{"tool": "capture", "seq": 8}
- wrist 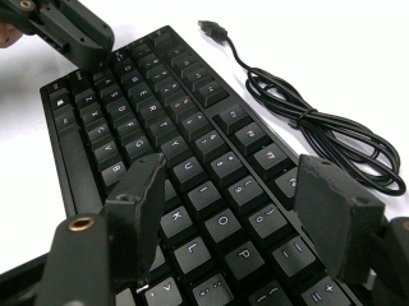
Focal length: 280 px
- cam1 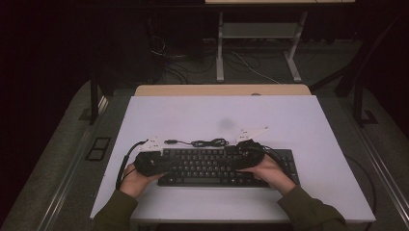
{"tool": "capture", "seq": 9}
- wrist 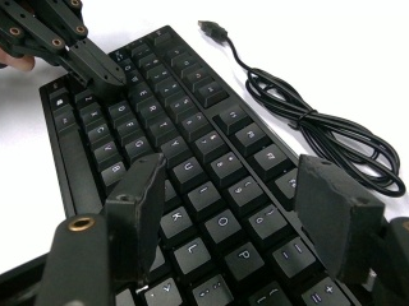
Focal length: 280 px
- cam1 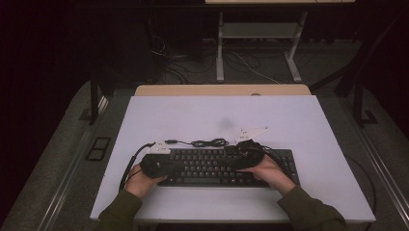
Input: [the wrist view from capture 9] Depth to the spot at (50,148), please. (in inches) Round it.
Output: 8in or so.
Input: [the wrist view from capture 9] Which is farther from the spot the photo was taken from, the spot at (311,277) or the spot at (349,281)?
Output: the spot at (311,277)
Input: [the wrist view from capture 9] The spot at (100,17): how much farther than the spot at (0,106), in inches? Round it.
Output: I'd say 3in.
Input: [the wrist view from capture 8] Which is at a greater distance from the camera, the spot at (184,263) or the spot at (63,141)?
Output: Looks like the spot at (63,141).
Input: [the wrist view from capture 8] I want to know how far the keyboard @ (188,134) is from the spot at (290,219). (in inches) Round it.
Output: approx 3in
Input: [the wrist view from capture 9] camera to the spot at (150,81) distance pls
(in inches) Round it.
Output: I'd estimate 8in.
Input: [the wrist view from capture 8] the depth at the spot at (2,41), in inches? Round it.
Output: Maybe 8in.
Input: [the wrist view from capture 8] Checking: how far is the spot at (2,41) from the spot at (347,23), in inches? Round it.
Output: About 11in apart.
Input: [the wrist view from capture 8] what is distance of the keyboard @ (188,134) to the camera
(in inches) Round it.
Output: That's 7in.
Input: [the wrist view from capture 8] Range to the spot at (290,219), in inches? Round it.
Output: It's 5in away.
